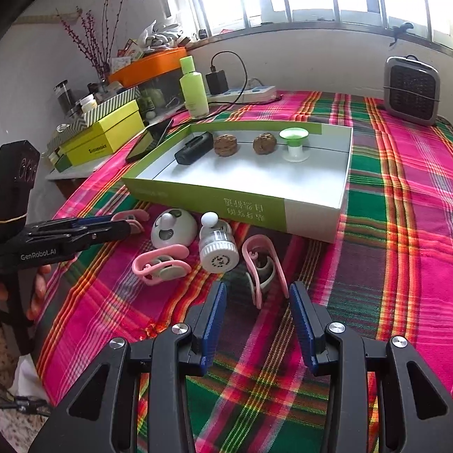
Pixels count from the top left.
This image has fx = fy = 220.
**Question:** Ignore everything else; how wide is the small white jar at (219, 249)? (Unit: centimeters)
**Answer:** 2.7 cm

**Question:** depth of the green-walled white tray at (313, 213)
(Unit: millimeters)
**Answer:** The camera is 138 mm from the green-walled white tray at (313, 213).

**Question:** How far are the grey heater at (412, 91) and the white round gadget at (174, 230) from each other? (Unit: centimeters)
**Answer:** Estimated: 45.5 cm.

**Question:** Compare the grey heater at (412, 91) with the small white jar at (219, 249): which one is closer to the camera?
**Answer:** The small white jar, I think.

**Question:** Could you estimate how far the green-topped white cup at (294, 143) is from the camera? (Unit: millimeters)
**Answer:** It's roughly 219 mm from the lens.

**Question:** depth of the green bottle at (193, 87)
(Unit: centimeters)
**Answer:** Close to 37.3 cm.

